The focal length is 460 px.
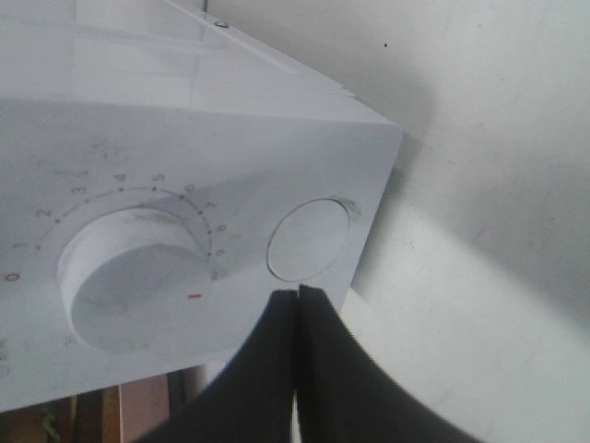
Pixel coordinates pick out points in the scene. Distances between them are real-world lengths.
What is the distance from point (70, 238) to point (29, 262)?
1.2 centimetres

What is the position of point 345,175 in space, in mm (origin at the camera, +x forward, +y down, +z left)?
(161, -10, -17)

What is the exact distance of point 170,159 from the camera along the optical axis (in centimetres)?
12.4

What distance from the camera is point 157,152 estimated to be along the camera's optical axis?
12.1 centimetres

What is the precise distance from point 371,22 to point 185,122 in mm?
120

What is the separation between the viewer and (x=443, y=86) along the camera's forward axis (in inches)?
6.79

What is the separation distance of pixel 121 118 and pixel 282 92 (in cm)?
6.5

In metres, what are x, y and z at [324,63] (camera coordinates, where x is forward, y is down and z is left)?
(0.236, -0.072, -0.015)

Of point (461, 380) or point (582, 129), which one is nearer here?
point (582, 129)

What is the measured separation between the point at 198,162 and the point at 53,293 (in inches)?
2.09

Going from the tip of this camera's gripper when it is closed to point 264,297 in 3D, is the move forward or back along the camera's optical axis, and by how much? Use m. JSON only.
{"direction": "forward", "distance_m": 0.050}

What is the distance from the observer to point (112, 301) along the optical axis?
119 millimetres

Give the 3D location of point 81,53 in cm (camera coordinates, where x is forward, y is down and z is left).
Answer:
(14.1, -4.5, 6.5)

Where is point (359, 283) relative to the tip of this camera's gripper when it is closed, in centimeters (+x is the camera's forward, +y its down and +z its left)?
(9.6, 0.6, -3.0)

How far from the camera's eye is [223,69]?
0.17 metres

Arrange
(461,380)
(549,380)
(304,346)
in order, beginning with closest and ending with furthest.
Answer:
(304,346) < (549,380) < (461,380)

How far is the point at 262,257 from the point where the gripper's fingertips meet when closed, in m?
0.04

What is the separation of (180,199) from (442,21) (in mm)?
118

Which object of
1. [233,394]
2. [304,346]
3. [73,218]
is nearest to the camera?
[233,394]

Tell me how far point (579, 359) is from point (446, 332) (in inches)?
1.87

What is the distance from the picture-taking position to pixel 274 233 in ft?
0.51

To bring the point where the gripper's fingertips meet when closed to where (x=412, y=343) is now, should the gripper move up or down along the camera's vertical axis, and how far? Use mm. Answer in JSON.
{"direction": "down", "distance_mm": 26}

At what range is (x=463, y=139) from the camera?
166 millimetres

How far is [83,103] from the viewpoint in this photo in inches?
4.21

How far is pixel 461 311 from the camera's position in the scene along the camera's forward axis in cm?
16.9

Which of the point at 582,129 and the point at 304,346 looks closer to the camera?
the point at 304,346

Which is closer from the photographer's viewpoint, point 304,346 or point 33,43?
point 304,346
